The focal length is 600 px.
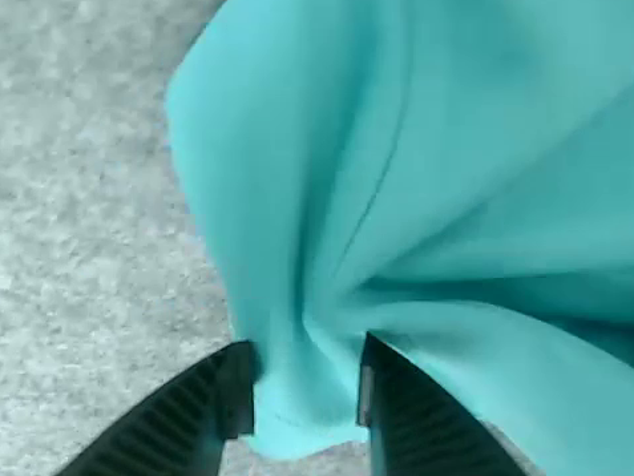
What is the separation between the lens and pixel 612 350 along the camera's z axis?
0.469ft

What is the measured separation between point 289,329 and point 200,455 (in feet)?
0.144

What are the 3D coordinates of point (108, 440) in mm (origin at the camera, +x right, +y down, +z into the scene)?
(-34, 33, 96)

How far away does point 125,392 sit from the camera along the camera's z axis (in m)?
0.157

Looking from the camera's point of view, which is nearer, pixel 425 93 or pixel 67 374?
pixel 425 93

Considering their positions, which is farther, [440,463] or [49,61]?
[49,61]

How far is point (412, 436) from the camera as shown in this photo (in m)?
0.098

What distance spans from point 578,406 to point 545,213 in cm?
4.7

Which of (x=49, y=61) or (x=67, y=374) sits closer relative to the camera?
(x=49, y=61)

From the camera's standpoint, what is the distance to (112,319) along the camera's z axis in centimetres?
14.5

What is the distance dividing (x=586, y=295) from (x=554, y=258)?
1.5 cm

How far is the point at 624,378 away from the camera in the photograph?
0.137 metres

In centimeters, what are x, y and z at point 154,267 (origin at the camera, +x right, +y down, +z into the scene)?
(-3.8, 0.7, 14.0)

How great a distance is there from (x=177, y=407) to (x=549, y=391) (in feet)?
0.282

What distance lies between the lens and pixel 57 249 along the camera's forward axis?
0.135m

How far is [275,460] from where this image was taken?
176 millimetres

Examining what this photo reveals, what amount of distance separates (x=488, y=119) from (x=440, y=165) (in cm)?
1.3

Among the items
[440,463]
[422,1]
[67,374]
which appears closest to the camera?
[440,463]

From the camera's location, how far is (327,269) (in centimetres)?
13.3

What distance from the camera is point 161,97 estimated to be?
0.121 meters

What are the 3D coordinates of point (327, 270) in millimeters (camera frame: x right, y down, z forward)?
(2, 7, 133)

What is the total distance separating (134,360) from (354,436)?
6.1 centimetres

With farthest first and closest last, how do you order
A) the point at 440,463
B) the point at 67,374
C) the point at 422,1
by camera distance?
the point at 67,374, the point at 422,1, the point at 440,463
